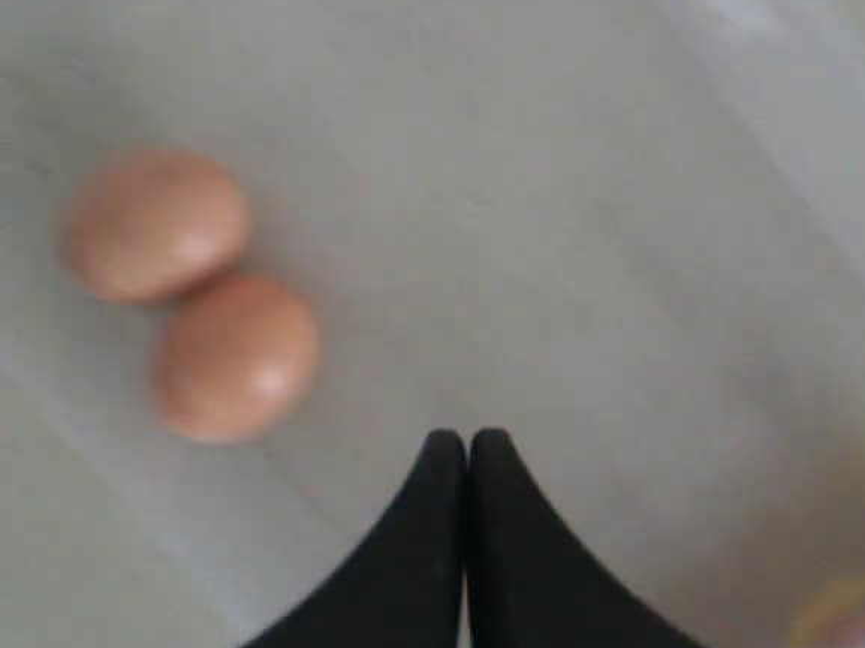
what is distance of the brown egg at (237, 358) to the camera 22.0cm
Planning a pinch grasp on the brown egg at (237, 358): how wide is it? 5.3cm
